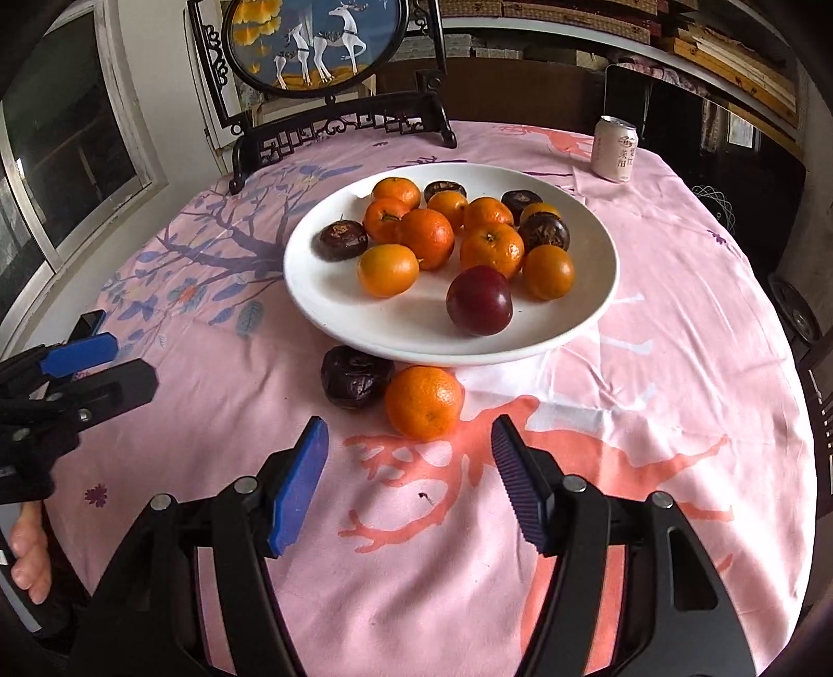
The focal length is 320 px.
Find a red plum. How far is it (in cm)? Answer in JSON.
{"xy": [479, 308], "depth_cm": 17.0}
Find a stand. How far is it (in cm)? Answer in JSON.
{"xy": [338, 114], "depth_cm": 44.2}
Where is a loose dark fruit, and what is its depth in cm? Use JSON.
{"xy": [357, 376], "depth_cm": 16.8}
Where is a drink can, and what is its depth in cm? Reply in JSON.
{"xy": [615, 150], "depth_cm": 31.1}
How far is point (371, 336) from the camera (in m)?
0.196
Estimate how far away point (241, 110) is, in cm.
109.4
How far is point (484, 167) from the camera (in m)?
0.300
